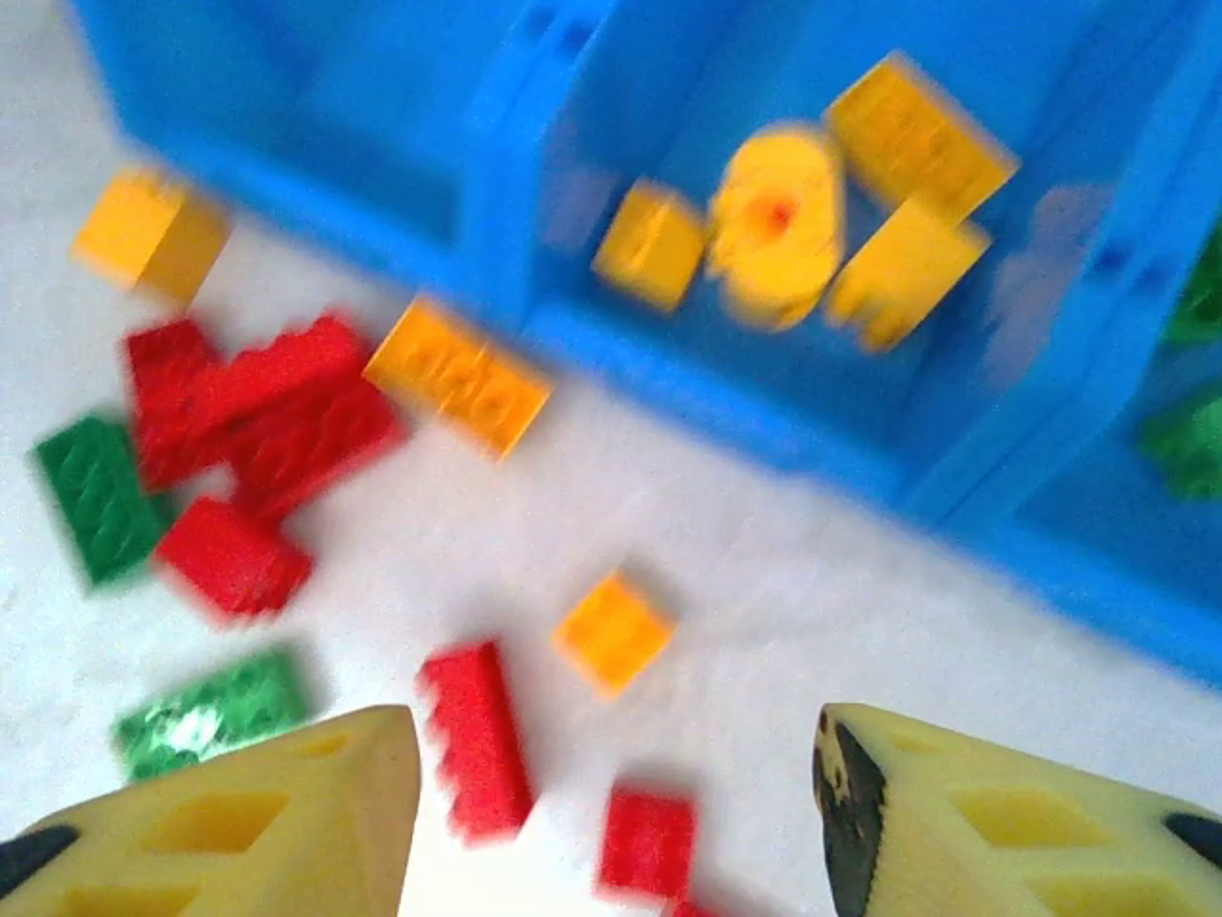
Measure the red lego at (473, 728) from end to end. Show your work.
Real span ≈ 6.4 cm
Opposite edges: (454, 646), (498, 836)
Span in the image = √((498 − 454)² + (836 − 646)²) = 195 px
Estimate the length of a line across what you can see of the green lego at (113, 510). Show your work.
Real span ≈ 5.9 cm
Opposite edges: (72, 427), (139, 562)
Span in the image = √((139 − 72)² + (562 − 427)²) = 151 px
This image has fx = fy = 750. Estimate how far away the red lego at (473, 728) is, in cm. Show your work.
Depth = focal length × real span ÷ span in the image = 750 × 6.4 ÷ 195 = 24.6 cm
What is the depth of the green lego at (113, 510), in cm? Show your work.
Depth = focal length × real span ÷ span in the image = 750 × 5.9 ÷ 151 = 29.3 cm
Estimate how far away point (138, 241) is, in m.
0.28
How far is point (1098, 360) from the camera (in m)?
0.17
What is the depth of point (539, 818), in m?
0.28
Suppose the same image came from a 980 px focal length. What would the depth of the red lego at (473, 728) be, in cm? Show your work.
Depth = focal length × real span ÷ span in the image = 980 × 6.4 ÷ 195 = 32.2 cm
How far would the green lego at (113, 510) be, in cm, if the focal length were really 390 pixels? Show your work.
Depth = focal length × real span ÷ span in the image = 390 × 5.9 ÷ 151 = 15.2 cm
